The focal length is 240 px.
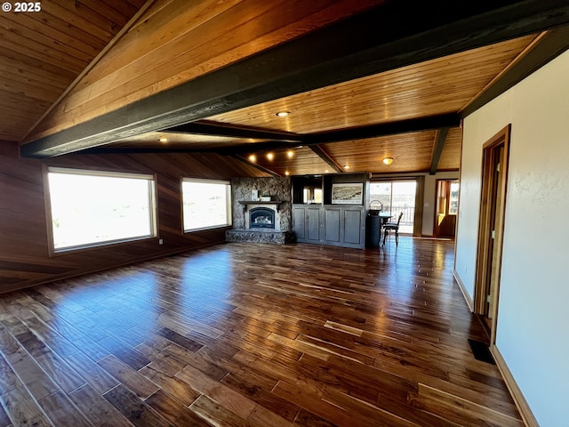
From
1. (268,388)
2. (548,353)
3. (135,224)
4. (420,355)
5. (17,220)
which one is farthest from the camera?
(135,224)

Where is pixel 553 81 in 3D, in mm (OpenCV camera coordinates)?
(1713, -841, 1516)

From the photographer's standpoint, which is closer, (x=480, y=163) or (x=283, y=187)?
(x=480, y=163)

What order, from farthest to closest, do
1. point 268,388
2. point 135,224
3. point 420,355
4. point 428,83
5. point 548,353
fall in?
point 135,224
point 428,83
point 420,355
point 268,388
point 548,353

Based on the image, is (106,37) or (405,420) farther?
(106,37)

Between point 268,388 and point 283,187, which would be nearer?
point 268,388

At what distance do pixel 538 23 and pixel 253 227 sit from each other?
23.1ft

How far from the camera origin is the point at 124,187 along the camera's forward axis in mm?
5062

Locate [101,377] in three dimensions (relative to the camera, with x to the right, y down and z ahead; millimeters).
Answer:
(-1468, 1318, 1913)

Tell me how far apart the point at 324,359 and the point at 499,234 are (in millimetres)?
1998

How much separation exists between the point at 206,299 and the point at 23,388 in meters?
1.76

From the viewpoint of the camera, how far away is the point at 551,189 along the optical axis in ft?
4.80

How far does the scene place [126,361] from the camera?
2090 mm

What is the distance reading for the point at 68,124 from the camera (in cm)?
267

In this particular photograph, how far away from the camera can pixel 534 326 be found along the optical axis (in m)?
1.55

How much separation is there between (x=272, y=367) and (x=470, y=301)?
2711 millimetres

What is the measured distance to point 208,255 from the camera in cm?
568

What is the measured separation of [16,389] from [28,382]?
7 centimetres

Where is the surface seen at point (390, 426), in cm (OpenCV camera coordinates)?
(67, 135, 150)

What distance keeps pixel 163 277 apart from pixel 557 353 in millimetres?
4672

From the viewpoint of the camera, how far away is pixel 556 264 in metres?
1.38

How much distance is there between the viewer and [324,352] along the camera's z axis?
221 cm

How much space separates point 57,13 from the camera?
1919 mm
